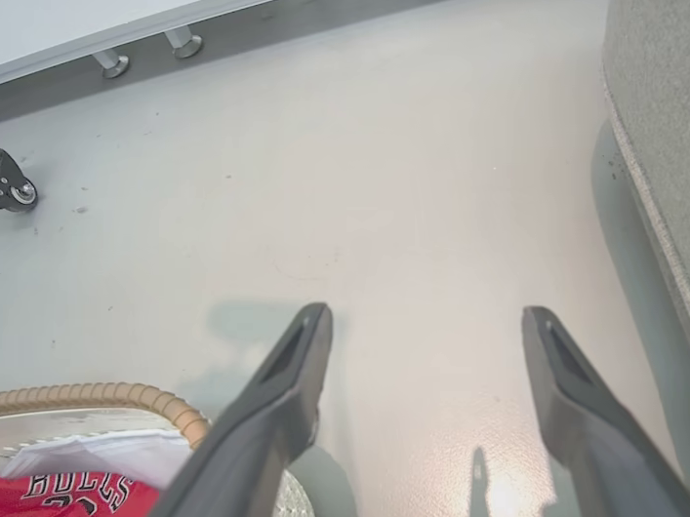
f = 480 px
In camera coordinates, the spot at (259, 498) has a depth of 0.069 metres.
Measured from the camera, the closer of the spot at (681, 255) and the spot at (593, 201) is the spot at (681, 255).
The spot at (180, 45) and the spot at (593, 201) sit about 0.517 metres from each other.
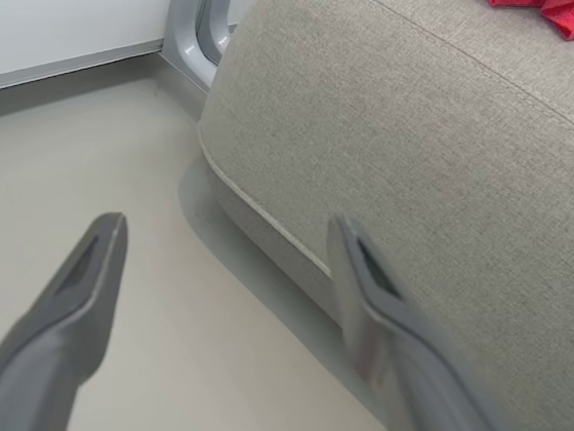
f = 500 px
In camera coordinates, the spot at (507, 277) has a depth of 0.371 metres.
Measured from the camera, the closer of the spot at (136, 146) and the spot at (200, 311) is the spot at (200, 311).
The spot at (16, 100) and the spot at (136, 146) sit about 0.176 metres from each other.
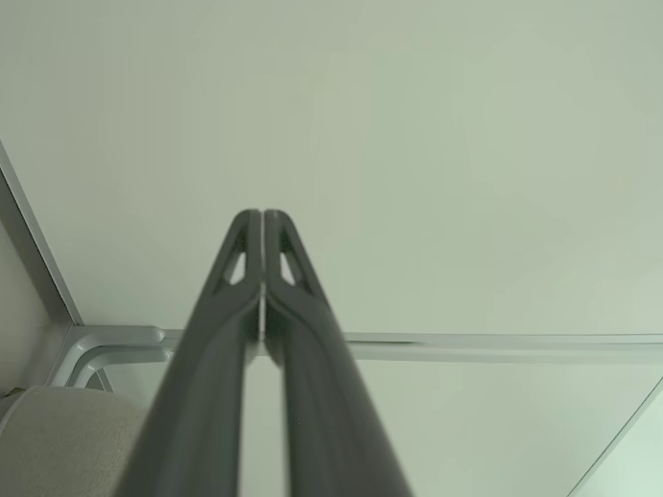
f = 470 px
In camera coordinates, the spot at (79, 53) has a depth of 0.517 metres.
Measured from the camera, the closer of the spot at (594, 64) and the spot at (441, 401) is the spot at (594, 64).
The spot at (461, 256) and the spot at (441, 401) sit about 0.397 metres from each other.
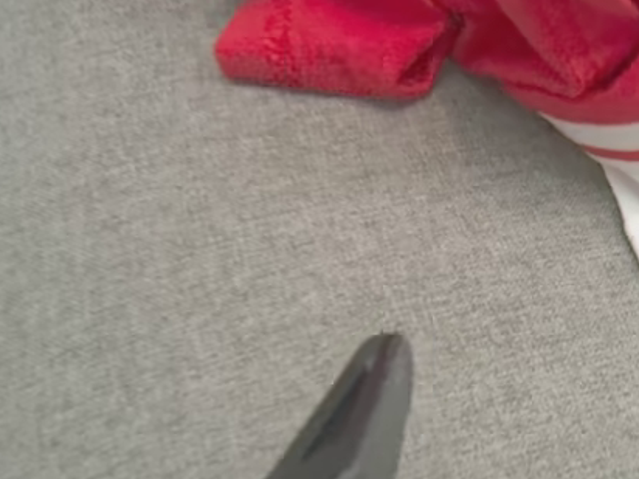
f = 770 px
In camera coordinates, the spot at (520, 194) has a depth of 0.167 metres.
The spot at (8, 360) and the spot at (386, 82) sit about 0.093 metres from each other.
